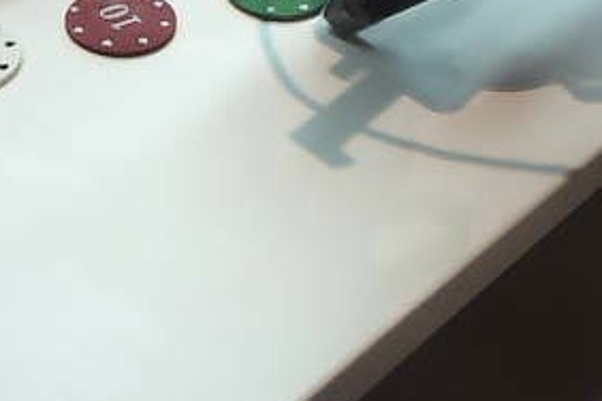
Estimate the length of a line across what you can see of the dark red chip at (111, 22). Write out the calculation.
True size ≈ 3.8 cm
Edge pixels: (65, 22), (176, 22)
Apparent size = 176 − 65 = 111 px
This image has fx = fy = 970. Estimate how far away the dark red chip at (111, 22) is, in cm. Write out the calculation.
Depth = focal length × true size ÷ apparent size = 970 × 3.8 ÷ 111 = 33.2 cm
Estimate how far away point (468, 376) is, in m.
1.097
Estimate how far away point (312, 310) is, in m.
0.244
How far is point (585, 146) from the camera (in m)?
0.296
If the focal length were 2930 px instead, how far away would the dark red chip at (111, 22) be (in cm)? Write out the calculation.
Depth = focal length × true size ÷ apparent size = 2930 × 3.8 ÷ 111 = 100.3 cm
